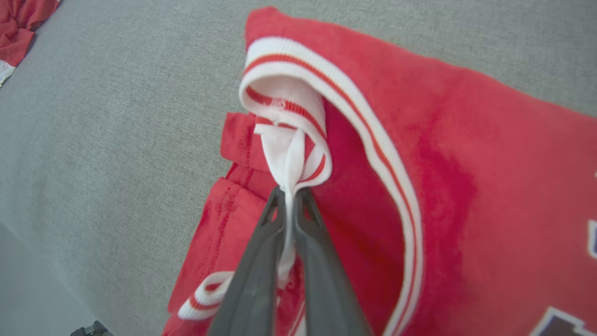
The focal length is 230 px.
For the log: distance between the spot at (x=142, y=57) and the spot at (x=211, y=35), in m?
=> About 0.069 m, straight-line.
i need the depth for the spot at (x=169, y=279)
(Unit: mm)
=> The camera is 154 mm from the spot at (x=169, y=279).
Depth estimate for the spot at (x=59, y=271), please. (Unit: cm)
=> 18.6 cm.
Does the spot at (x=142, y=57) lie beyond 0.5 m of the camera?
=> no
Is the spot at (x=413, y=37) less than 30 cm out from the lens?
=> yes
